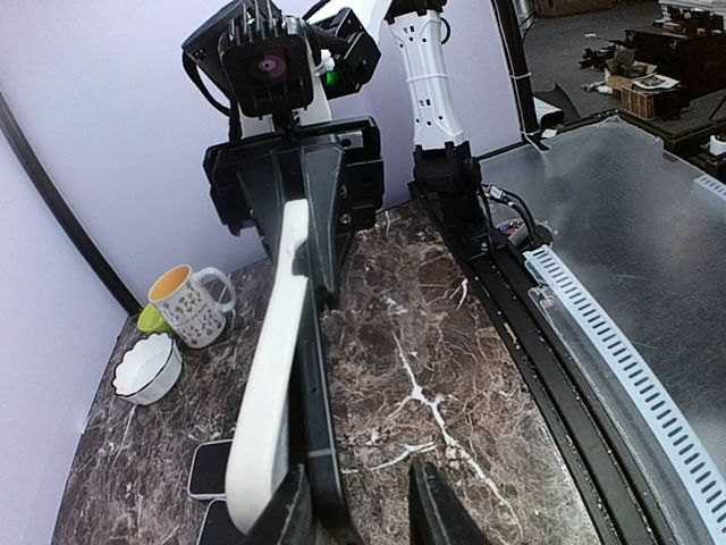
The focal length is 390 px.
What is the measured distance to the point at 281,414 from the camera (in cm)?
9.2

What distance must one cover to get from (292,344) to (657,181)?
69.2 cm

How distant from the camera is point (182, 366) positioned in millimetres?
591

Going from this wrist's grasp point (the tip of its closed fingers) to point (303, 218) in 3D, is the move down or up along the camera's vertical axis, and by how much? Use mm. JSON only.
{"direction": "up", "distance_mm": 78}

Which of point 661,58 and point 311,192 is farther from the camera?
point 661,58

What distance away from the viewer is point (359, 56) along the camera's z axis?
0.277 m

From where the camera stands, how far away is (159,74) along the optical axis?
601 mm

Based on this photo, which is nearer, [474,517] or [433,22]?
[474,517]

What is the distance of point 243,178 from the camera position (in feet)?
0.611

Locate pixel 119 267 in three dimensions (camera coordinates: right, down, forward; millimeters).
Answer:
(-567, -16, 826)

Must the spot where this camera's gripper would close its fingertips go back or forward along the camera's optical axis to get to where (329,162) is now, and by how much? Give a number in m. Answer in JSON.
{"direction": "forward", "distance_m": 0.092}

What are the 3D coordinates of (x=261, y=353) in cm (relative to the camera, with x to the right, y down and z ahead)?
(-2.6, 2.3, 10.8)

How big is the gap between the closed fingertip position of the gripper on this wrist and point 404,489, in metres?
0.284

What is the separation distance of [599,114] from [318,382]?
98.4 cm

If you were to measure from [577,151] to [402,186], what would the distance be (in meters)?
0.377

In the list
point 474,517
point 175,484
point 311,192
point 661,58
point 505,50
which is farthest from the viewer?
point 661,58

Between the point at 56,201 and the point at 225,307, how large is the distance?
502 mm

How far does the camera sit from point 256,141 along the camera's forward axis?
0.202 meters

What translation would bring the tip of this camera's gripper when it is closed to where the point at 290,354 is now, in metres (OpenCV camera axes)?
(-0.020, -0.032, 0.014)

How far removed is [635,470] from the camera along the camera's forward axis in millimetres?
248

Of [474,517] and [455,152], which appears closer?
[474,517]

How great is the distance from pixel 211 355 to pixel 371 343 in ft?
0.895

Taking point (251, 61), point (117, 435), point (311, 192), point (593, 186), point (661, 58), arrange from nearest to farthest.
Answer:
point (251, 61), point (311, 192), point (117, 435), point (593, 186), point (661, 58)

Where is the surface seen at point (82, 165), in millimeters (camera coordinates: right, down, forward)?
(-583, -233, 673)

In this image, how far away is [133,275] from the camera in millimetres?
842

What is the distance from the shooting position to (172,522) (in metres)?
0.367
